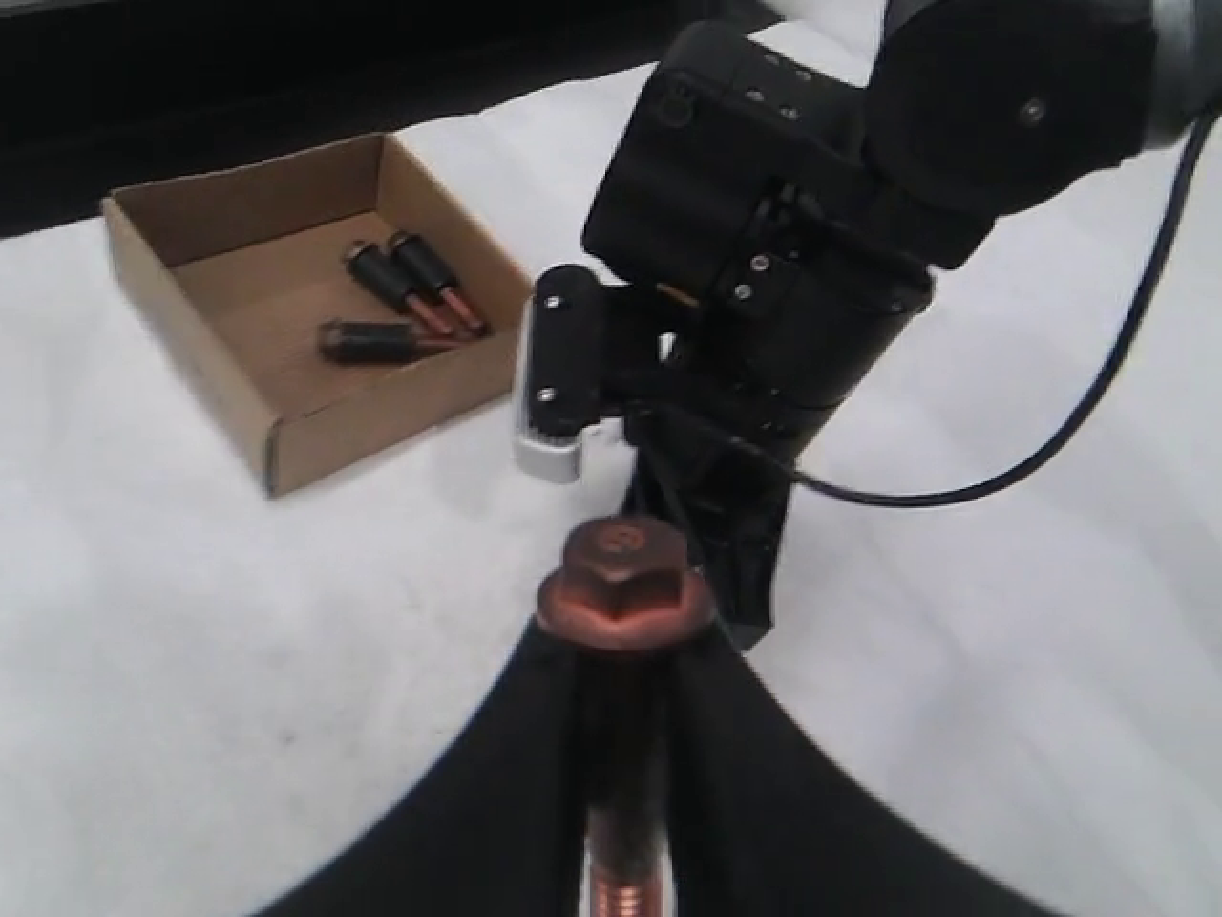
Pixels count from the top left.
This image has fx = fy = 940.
The copper-coloured bolt sits 10.1 cm from the camera.
The cardboard box is approximately 16.3 cm in width.
